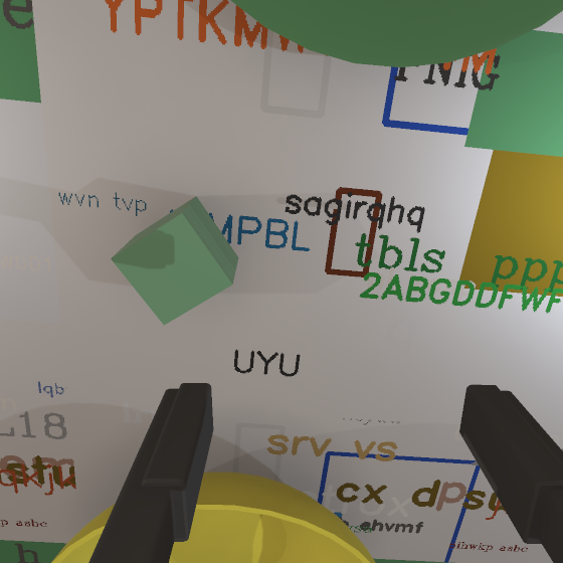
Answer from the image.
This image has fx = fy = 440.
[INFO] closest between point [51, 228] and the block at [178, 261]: the block at [178, 261]
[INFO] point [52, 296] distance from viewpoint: 231 mm
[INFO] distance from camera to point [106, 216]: 216 mm
